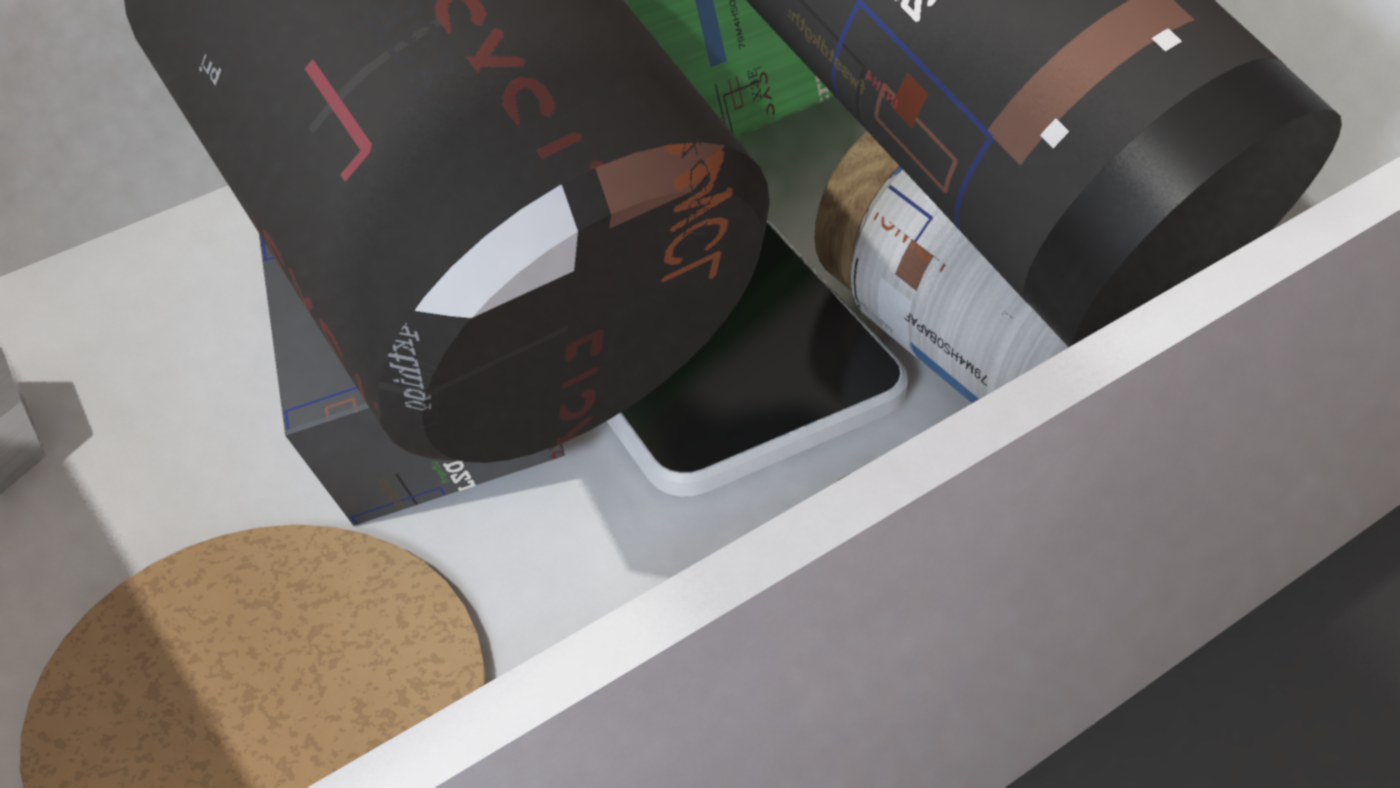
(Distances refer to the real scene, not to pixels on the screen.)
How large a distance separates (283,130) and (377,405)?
0.176ft

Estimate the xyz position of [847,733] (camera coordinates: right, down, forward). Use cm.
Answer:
(2.5, 5.9, 27.8)

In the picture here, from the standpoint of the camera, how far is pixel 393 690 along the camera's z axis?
35.5 centimetres

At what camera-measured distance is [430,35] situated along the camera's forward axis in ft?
0.945

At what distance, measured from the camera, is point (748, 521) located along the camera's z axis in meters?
0.393

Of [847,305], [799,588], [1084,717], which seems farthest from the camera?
[847,305]

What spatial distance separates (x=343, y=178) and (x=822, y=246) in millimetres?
166

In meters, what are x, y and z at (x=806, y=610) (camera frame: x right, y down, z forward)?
(0.016, 0.033, 0.242)

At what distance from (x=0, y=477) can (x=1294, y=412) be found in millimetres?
303

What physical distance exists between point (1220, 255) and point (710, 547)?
13.5cm

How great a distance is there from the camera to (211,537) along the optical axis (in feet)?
1.284

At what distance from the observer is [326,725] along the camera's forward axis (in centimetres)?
34.8

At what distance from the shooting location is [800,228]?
47.1 centimetres

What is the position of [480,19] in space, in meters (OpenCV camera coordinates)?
(-0.040, -0.067, 0.290)

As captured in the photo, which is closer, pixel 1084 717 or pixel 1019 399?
pixel 1019 399

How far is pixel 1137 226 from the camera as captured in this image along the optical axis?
11.67 inches

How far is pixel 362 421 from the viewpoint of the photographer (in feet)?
1.186

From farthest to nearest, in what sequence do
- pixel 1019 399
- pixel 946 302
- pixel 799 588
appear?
pixel 946 302, pixel 1019 399, pixel 799 588

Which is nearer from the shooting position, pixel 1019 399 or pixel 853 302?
pixel 1019 399

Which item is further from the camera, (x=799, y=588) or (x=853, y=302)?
(x=853, y=302)

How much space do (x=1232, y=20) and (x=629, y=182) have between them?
12.7 cm

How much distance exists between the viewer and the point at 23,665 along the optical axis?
0.366m

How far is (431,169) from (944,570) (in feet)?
0.364
